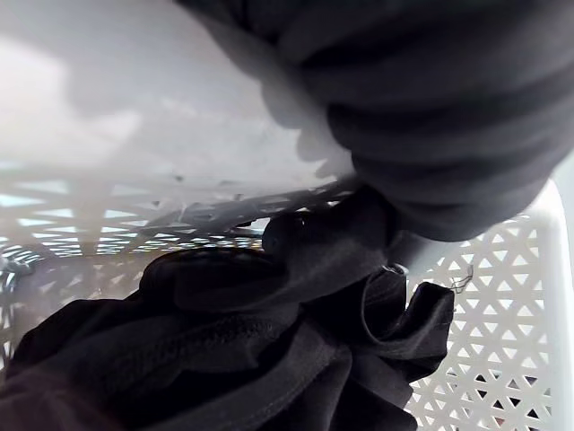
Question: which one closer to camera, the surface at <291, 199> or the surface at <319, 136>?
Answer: the surface at <319, 136>

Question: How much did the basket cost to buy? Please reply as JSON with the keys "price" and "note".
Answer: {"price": null, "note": "The photo can't show what the basket cost."}

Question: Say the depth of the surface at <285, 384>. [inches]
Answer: 2.8 inches

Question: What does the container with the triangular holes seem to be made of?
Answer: White plastic

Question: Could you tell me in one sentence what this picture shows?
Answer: A close-up view into a white basket with triangular holes, with crumpled black fabric inside and a dark, ridged, blurry shape looming at the upper right.

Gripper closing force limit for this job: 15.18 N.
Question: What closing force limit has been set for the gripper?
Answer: 15.18 N

